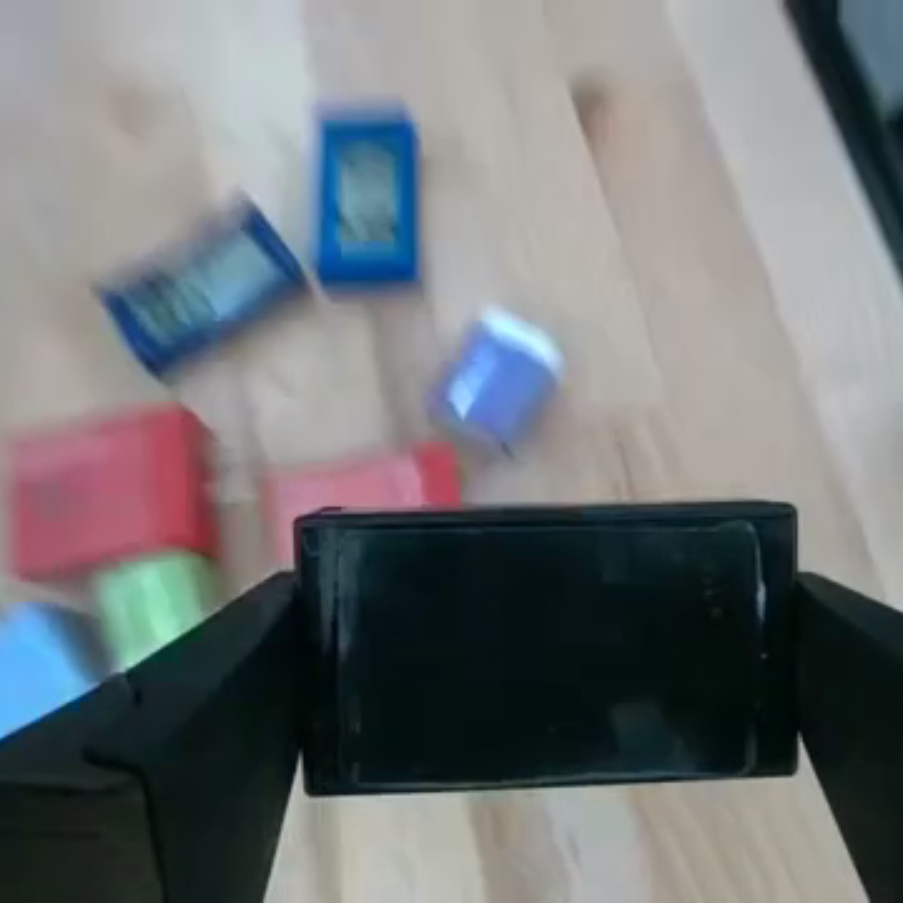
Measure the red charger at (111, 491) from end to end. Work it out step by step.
Real size ≈ 6.0 cm
Opposite edges: (9, 506), (210, 477)
Apparent size = √((210 - 9)² + (506 - 477)²) = 203 px
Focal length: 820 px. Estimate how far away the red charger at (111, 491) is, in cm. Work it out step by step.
Distance = focal length · real size / apparent size = 820 · 6.0 / 203 = 24.2 cm
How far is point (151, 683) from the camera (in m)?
0.072
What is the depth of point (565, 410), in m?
0.279
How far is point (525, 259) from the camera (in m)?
0.296
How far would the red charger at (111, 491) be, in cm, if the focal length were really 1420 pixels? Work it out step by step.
Distance = focal length · real size / apparent size = 1420 · 6.0 / 203 = 42.0 cm
